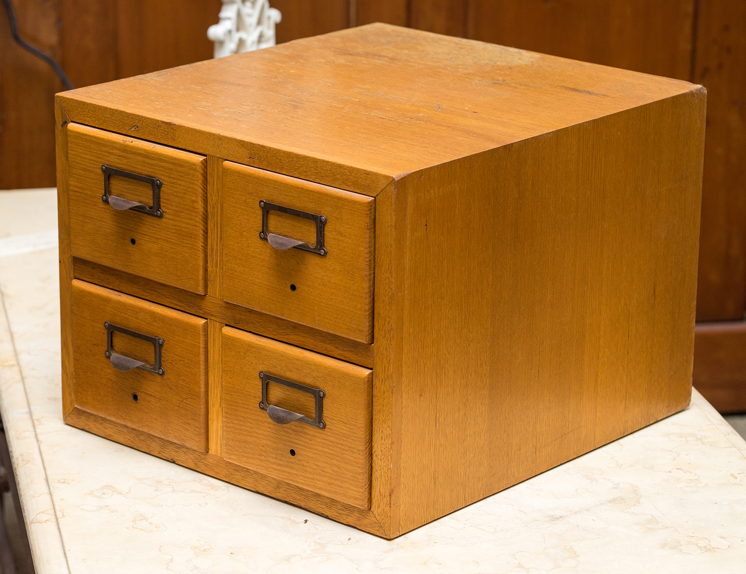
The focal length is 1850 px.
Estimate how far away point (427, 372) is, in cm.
148.8
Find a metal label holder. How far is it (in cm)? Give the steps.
Position in the image: (299, 387)
Edge pixels: (259, 377), (323, 413)
Span in pixels = sqrt((323 - 259)^2 + (413 - 377)^2) = 73 px
Actual span: about 6.1 cm
Distance = focal length * actual span / span in pixels = 1850 * 6.1 / 73 = 154.6 cm
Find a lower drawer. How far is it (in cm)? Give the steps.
Position in the image: (289, 398)
Edge pixels: (223, 344), (369, 486)
Span in pixels = sqrt((369 - 223)^2 + (486 - 344)^2) = 204 px
Actual span: about 17.0 cm
Distance = focal length * actual span / span in pixels = 1850 * 17.0 / 204 = 154.2 cm
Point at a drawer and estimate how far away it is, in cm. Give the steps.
Position in the image: (298, 266)
Edge pixels: (223, 178), (372, 323)
Span in pixels = sqrt((372 - 223)^2 + (323 - 178)^2) = 208 px
Actual span: about 16.8 cm
Distance = focal length * actual span / span in pixels = 1850 * 16.8 / 208 = 149.4 cm
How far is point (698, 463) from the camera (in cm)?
166.6
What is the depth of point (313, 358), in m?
1.521
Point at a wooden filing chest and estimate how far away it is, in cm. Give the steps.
Position in the image: (379, 265)
Edge pixels: (61, 279), (697, 252)
Span in pixels = sqrt((697 - 61)^2 + (279 - 252)^2) = 637 px
Actual span: about 54.1 cm
Distance = focal length * actual span / span in pixels = 1850 * 54.1 / 637 = 157.1 cm
